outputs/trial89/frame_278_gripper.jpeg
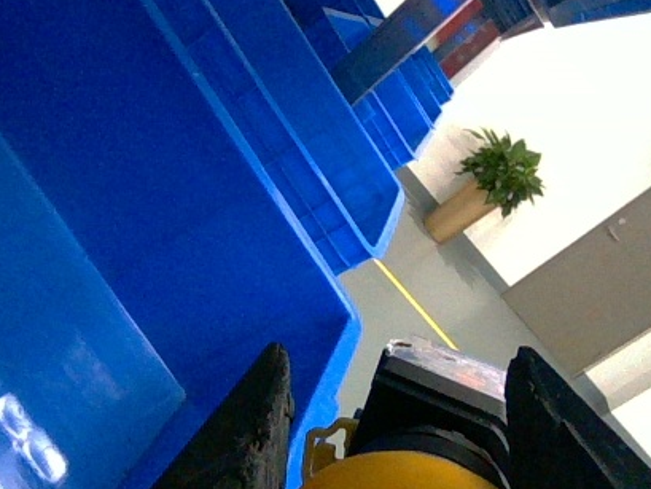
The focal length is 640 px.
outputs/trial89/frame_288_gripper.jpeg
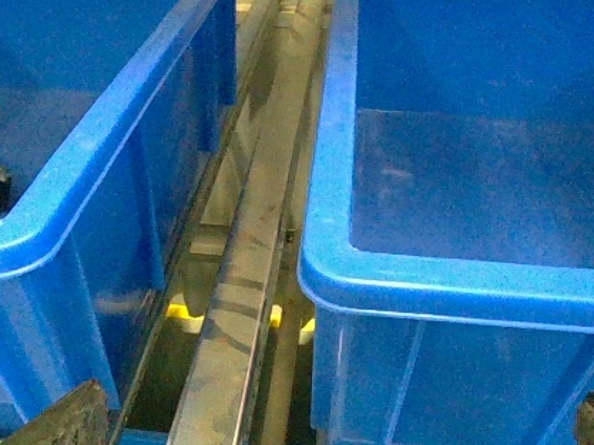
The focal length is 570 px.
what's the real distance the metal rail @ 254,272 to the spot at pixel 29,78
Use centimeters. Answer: My estimate is 42.7 cm.
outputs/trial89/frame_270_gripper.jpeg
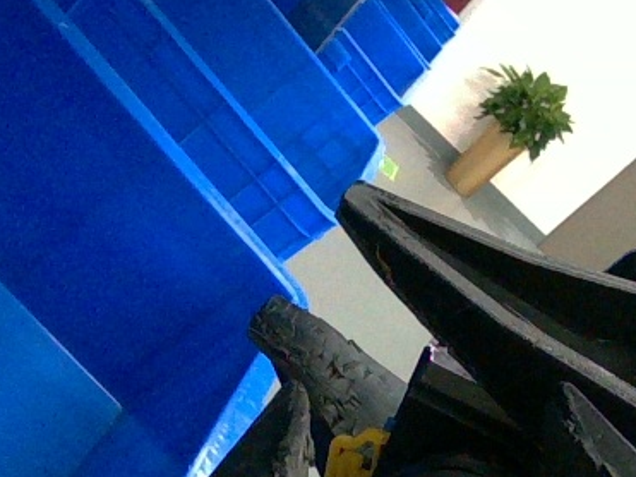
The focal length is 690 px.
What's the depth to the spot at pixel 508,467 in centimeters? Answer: 9.8 cm.
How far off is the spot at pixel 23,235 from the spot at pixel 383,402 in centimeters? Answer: Looks like 38.2 cm.
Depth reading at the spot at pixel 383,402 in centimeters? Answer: 14.6 cm.
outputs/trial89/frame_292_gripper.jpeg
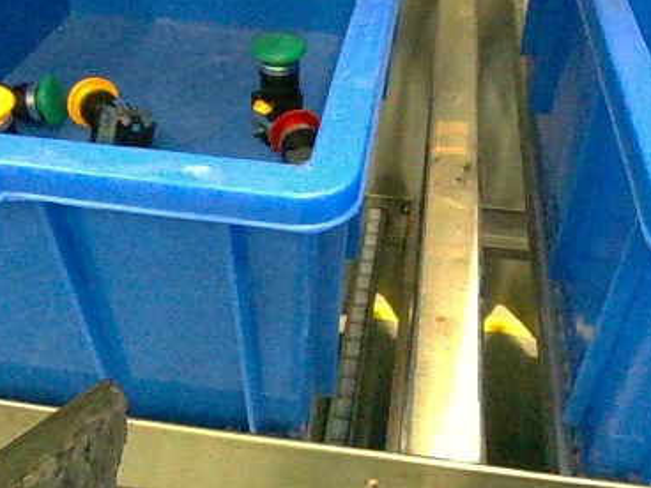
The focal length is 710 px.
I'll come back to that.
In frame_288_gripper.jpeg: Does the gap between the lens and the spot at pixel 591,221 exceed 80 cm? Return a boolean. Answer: False
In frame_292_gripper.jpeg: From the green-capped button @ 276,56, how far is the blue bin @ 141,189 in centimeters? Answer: Just about 34.9 cm.
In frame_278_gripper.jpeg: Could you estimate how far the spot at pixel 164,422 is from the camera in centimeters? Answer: Maybe 49.9 cm.
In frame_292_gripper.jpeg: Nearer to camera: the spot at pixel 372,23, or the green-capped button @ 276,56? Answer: The spot at pixel 372,23, it seems.
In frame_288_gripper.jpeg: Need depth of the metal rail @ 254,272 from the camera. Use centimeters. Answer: Approximately 39.9 cm.
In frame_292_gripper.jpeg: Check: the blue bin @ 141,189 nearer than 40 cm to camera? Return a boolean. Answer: True
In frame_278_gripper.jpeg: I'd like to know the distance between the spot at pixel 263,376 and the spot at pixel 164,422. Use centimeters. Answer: Around 44.5 cm.
